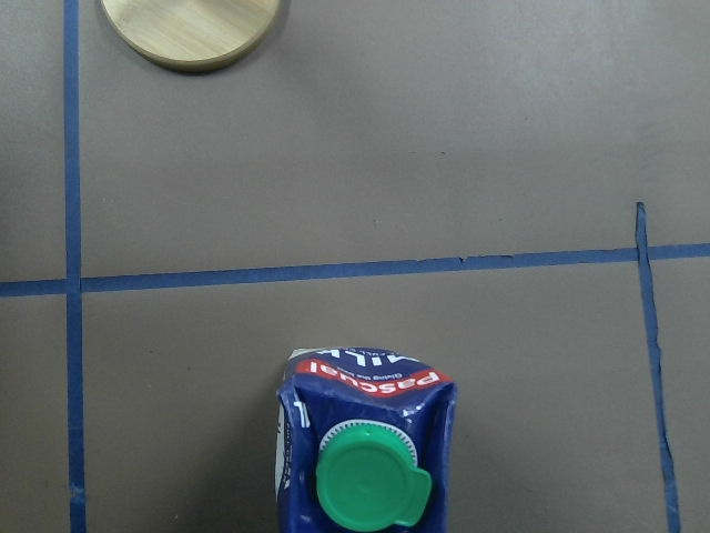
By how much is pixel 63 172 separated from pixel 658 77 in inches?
17.23

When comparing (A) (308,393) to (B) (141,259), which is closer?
(A) (308,393)

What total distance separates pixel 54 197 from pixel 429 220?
25.7cm

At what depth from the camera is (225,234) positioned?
355 millimetres

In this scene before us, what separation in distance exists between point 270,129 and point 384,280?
5.25 inches

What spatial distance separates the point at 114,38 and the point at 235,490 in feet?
1.056

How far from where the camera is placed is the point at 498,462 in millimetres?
353

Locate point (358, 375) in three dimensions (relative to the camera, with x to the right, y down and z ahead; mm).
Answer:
(1, 40, 192)

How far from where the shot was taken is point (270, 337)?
350mm

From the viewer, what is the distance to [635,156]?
382 mm

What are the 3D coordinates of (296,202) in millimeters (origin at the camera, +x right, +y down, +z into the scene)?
(-41, -47, 360)

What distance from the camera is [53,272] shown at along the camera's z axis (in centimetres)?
34.4

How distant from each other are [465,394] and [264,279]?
159 millimetres

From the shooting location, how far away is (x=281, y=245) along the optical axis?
1.170 feet

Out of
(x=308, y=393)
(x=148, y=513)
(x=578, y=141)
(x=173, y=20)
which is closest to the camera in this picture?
(x=308, y=393)

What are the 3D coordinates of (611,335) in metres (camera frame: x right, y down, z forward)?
(0.183, 0.047, 0.368)

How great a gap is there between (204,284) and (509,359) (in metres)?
0.217

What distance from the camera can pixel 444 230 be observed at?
0.366 meters

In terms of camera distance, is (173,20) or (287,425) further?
(173,20)

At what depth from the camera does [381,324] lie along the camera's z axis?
0.356 m

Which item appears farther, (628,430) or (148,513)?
(628,430)

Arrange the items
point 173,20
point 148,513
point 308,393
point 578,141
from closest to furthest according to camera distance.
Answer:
point 308,393, point 148,513, point 173,20, point 578,141

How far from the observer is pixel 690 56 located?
394mm
